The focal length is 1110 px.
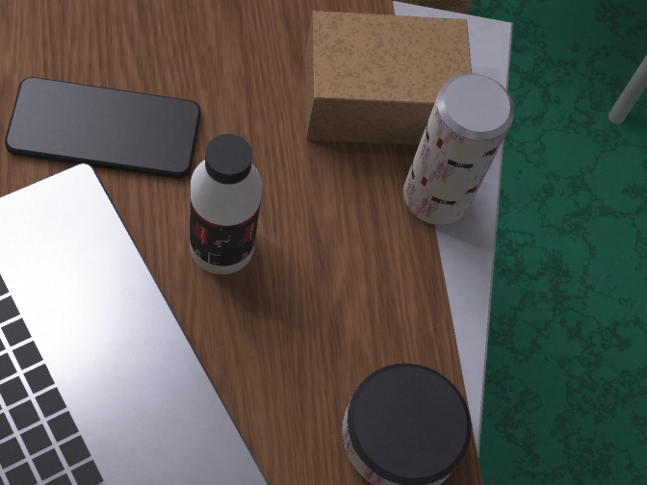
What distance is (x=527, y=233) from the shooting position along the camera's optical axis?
182.2 centimetres

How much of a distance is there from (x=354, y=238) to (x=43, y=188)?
0.234m

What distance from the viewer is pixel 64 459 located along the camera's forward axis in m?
0.730

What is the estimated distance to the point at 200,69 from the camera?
890mm

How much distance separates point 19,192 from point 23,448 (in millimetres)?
192

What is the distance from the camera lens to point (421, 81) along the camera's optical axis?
0.836 meters

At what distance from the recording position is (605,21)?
2.035 m

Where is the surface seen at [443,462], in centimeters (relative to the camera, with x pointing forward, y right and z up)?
(73.6, 7.9, -14.6)

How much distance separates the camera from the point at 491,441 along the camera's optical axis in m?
1.659

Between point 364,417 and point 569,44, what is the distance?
1.408m

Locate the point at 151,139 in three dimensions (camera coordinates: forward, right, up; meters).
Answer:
(0.848, -0.132, 0.079)

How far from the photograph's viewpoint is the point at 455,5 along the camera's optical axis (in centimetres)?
131.5

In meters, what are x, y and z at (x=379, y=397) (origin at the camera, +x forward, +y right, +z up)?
(0.750, 0.038, -0.105)

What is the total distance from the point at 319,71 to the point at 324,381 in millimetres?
230

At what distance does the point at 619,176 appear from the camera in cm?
189.1

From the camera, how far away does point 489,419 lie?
5.493 feet
